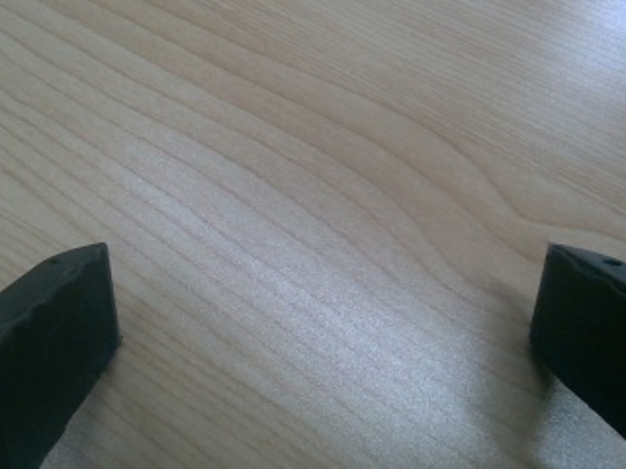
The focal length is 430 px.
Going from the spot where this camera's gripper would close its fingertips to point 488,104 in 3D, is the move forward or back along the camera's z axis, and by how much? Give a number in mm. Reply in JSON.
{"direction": "forward", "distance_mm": 18}

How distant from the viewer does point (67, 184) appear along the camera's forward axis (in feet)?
0.362

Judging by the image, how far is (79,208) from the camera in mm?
107

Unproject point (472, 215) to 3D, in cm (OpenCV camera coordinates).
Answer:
(4.1, -0.5, 11.3)

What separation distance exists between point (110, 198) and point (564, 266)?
104 mm

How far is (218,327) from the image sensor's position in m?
0.096

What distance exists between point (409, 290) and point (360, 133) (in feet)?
0.156

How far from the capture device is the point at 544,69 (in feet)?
0.454

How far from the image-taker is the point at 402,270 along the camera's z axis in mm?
105

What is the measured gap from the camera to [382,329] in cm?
9.9

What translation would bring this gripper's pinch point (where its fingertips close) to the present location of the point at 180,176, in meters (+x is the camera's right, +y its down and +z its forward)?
(-0.037, -0.022, 0.001)

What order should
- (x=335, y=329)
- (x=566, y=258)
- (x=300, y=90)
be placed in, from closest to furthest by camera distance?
(x=566, y=258), (x=335, y=329), (x=300, y=90)

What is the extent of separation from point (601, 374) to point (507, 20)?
4.87 inches

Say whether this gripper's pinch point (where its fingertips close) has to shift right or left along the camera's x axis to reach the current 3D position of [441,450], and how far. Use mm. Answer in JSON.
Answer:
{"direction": "right", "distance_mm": 25}

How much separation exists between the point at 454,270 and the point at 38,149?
0.117m

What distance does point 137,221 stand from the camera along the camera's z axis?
4.20 inches

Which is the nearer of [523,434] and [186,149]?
[523,434]

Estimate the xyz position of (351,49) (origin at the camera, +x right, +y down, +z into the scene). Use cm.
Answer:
(1.2, -6.0, 13.8)

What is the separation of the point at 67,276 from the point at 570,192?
0.122 metres

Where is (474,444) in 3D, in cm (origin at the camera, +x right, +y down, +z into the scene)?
(3.3, 4.3, 8.9)

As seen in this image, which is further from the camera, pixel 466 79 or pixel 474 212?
pixel 466 79

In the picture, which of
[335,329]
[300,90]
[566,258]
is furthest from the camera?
[300,90]

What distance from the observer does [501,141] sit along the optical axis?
125 millimetres

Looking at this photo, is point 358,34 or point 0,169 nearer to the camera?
point 0,169

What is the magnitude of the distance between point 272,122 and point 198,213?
0.036 metres

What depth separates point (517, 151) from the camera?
12.3 centimetres

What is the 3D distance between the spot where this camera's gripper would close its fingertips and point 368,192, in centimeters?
2.2
